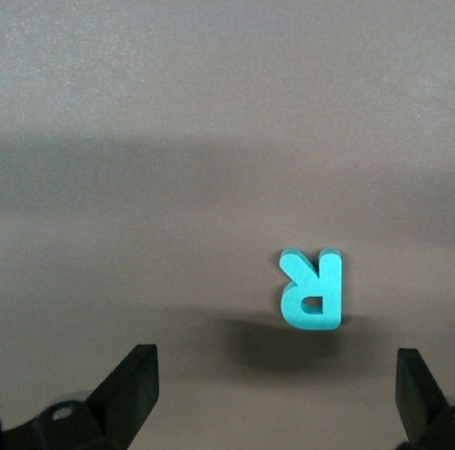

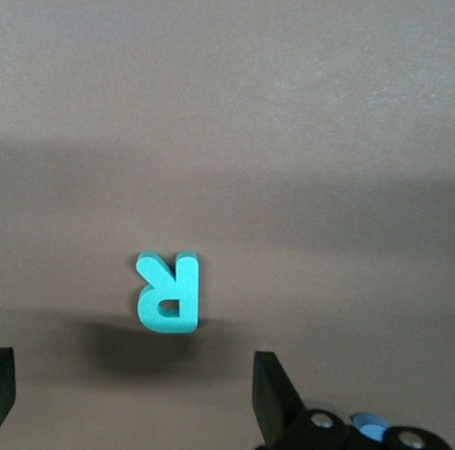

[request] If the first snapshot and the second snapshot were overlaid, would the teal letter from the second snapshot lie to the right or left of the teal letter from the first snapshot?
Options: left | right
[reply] left
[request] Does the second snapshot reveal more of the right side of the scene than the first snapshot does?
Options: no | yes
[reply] yes
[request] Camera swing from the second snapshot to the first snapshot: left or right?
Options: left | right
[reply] left
